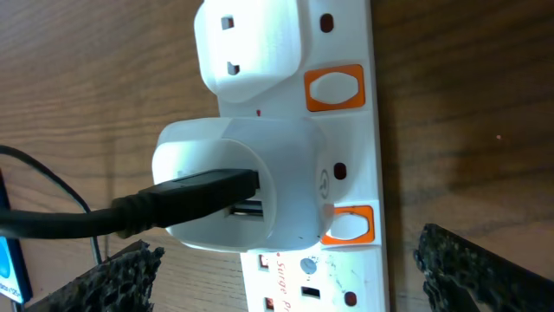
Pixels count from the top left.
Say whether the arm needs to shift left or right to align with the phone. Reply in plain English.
Should be left.

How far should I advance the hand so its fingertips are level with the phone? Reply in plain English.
15.4 centimetres forward.

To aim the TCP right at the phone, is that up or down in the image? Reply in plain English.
Head down to aim at the phone.

